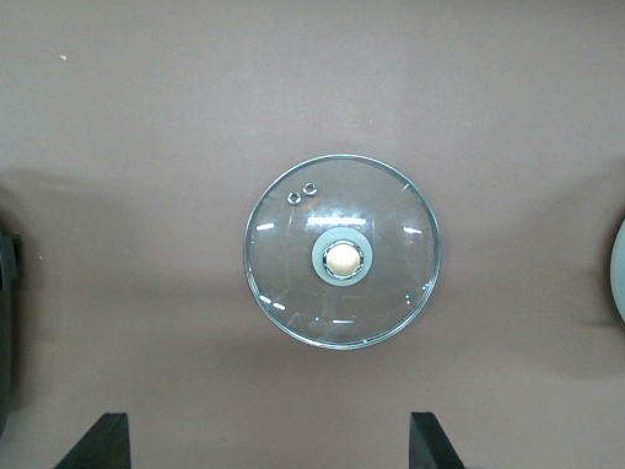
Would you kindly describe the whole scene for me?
A round, clear glass lid with a cream knob on a pale teal base rests on a plain greyish-brown surface, with bright reflections on the glass. Two dark gripper fingers come in from the bottom edge. Part of a dark object is visible at the left edge, and part of a pale teal object at the right.

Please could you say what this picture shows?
It shows a view from above of a transparent round lid with a cream knob on a plain brownish surface, with dark gripper fingers at the bottom edge.

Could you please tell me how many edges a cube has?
Twelve edges

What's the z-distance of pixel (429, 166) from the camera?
About 0.577 metres

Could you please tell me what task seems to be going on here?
The gripper seems to be positioned above a glass lid, perhaps to pick it up.

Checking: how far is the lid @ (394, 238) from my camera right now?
About 0.585 metres

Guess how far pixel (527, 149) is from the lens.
About 0.575 metres

